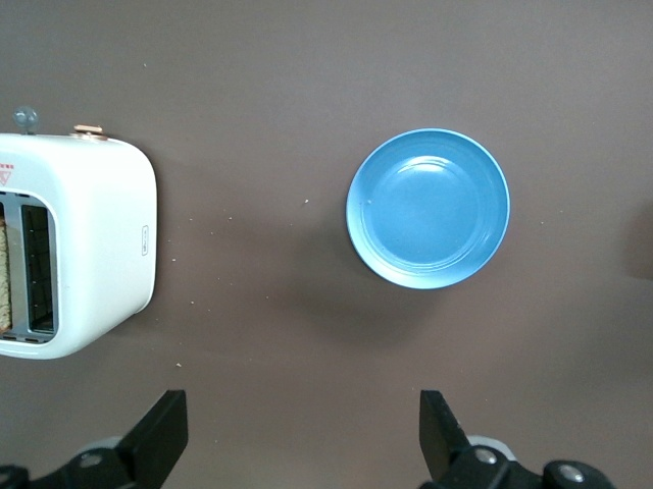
- gripper translation to the blue plate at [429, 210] (inches; use signs: + is right and down and forward): +5, -3, +14
- the white toaster gripper-relative location (inches; positive means right and down and forward): -9, -1, +9
